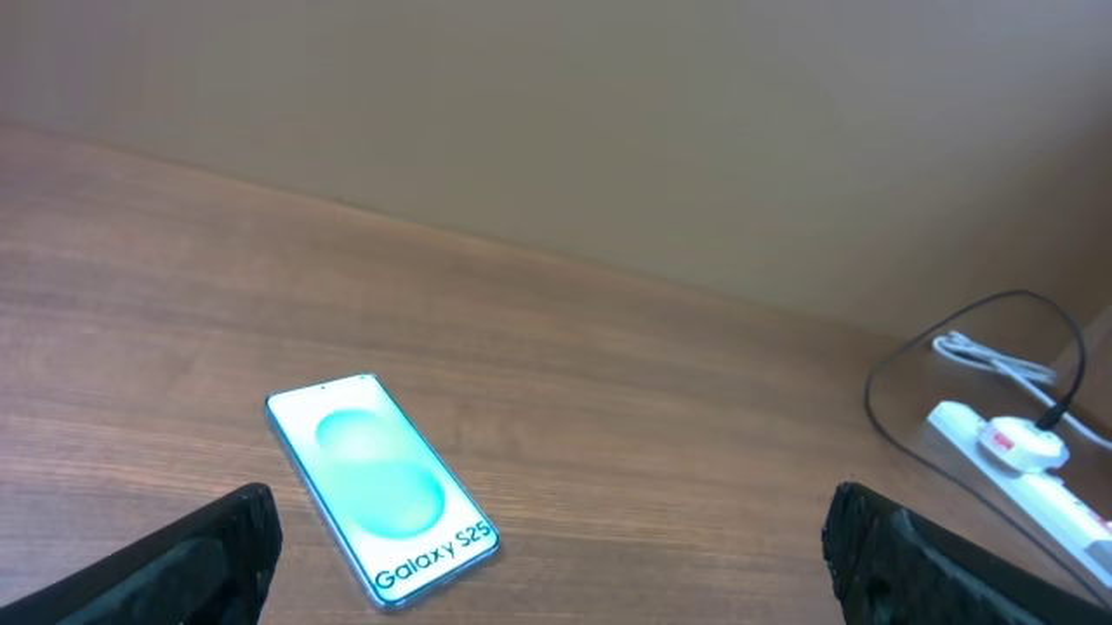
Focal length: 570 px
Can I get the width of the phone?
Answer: About 68 mm
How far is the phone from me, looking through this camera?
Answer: About 279 mm
